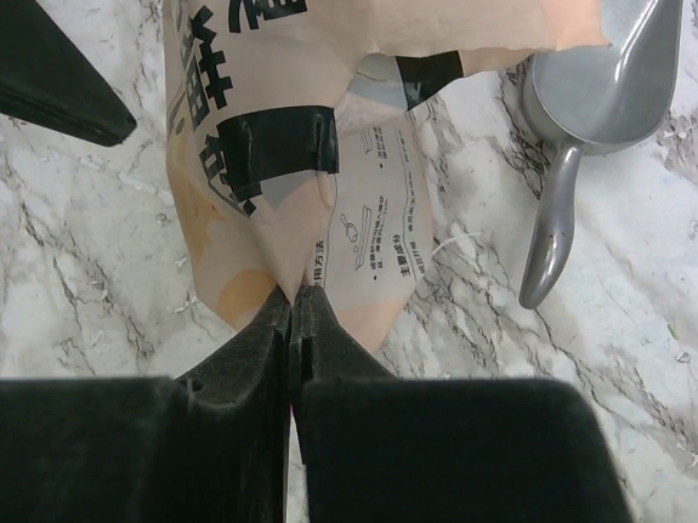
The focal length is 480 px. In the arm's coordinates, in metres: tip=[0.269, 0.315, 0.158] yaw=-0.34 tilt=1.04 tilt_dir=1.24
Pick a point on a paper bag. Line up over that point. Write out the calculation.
Paper bag: pixel (296, 52)
Spot straight below the gripper: (305, 302)
Gap right in the image ≈ 0.001 m
Gap up in the image ≈ 0.061 m
Image right, in the arm's axes = (cos(yaw), sin(yaw)) = (cos(-0.34), sin(-0.34)) = (0.943, -0.333)
Image up, in the arm's axes = (-sin(yaw), cos(yaw)) = (0.333, 0.943)
Move = gap right × image right + gap up × image up = 0.001 × (0.943, -0.333) + 0.061 × (0.333, 0.943) = (0.021, 0.057) m
New position = tip + move = (0.269, 0.315) + (0.021, 0.057) = (0.290, 0.372) m
Length of the move = √(0.021² + 0.057²) = 0.061 m
Lined up before moving (within 0.02 m)? 0.061 ≥ 0.02, so no
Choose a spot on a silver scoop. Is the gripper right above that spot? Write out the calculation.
Silver scoop: pixel (592, 101)
Spot straight below the gripper: (305, 302)
Gap right in the image ≈ 0.183 m
Gap up in the image ≈ 0.125 m
Image right, in the arm's axes = (cos(yaw), sin(yaw)) = (cos(-0.34), sin(-0.34)) = (0.943, -0.333)
Image up, in the arm's axes = (-sin(yaw), cos(yaw)) = (0.333, 0.943)
Move = gap right × image right + gap up × image up = 0.183 × (0.943, -0.333) + 0.125 × (0.333, 0.943) = (0.214, 0.057) m
New position = tip + move = (0.269, 0.315) + (0.214, 0.057) = (0.483, 0.372) m
Length of the move = √(0.214² + 0.057²) = 0.221 m
Lined up (within 0.02 m)? 0.221 ≥ 0.02, so no
